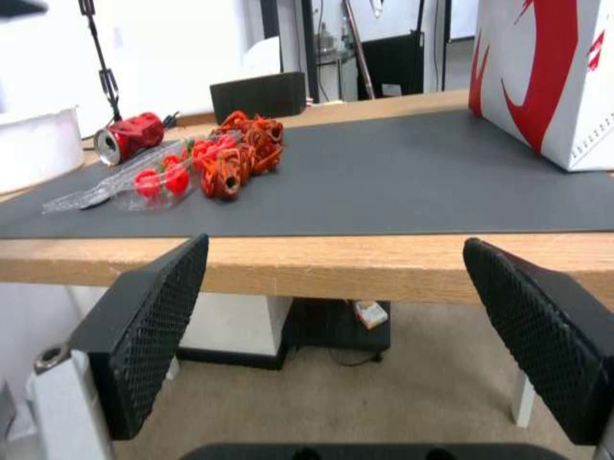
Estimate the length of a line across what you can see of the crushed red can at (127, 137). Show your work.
Real size: about 13.7 cm
Edge pixels: (97, 153), (161, 121)
Size in pixels = sqrt((161 - 97)^2 + (153 - 121)^2) = 72 px
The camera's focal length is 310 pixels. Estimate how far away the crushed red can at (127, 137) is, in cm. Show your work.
Distance = focal length * real size / size in pixels = 310 * 13.7 / 72 = 59.0 cm
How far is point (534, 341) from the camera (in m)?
0.08
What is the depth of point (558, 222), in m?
0.20
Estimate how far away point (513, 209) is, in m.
0.23
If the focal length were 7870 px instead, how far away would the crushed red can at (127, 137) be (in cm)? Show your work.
Distance = focal length * real size / size in pixels = 7870 * 13.7 / 72 = 1497.5 cm
